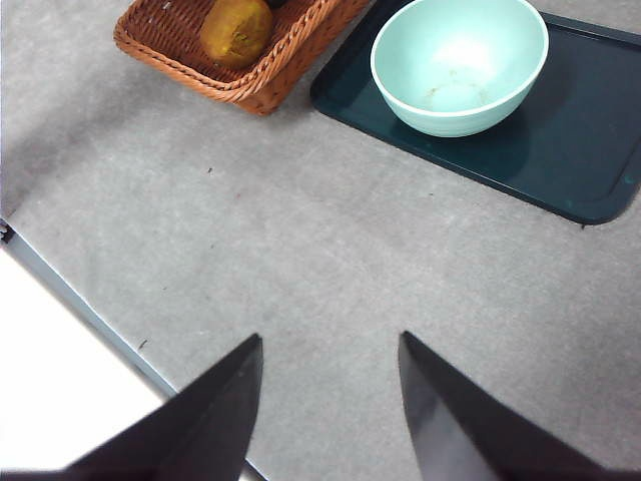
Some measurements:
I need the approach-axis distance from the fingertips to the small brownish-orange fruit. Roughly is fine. 342 mm.
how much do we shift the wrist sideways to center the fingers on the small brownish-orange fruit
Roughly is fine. Left: 81 mm.
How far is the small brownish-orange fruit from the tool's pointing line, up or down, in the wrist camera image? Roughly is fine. Up: 101 mm.
